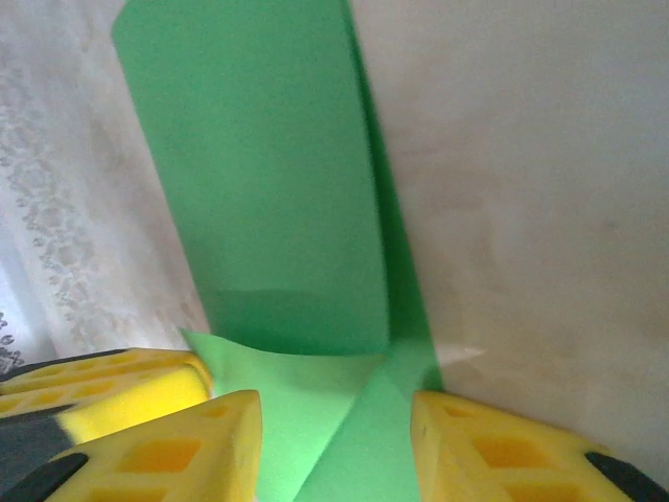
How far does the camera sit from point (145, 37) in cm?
12.7

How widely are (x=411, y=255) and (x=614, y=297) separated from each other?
0.115ft

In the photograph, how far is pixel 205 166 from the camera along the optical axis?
127 millimetres

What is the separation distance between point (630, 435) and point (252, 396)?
0.067m

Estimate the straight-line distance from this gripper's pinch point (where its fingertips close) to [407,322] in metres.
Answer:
0.026

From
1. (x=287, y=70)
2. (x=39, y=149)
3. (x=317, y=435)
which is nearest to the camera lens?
(x=287, y=70)

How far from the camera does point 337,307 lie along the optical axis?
104 millimetres

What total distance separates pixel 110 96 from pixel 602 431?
0.186 m

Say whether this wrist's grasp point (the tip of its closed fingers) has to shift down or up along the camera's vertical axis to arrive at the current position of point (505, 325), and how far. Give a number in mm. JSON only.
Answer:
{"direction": "up", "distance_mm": 23}

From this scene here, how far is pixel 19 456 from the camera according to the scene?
0.098 metres

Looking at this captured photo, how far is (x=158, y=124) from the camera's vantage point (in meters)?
0.139

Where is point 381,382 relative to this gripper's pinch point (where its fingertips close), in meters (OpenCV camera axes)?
(0.011, -0.004, 0.009)

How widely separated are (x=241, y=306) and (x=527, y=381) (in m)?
0.094

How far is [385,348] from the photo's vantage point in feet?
0.319

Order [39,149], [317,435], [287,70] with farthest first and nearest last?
[39,149], [317,435], [287,70]

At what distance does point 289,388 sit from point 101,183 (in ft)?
0.487

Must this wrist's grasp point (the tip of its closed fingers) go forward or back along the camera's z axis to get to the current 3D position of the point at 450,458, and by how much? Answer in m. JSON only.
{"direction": "back", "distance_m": 0.029}

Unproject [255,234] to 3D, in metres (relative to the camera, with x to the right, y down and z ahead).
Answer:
(-0.023, -0.006, 0.120)

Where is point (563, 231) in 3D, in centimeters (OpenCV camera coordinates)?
(3.5, -0.4, 6.1)

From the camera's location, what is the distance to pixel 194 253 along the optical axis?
15.2 centimetres

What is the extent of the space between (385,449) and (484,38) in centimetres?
9.8

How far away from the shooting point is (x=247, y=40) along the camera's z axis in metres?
0.095

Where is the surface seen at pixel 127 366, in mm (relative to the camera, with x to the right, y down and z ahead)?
(-69, 37, 136)

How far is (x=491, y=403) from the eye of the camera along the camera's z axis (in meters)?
0.081

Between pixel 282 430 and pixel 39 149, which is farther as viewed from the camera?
pixel 39 149

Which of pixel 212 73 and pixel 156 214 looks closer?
pixel 212 73
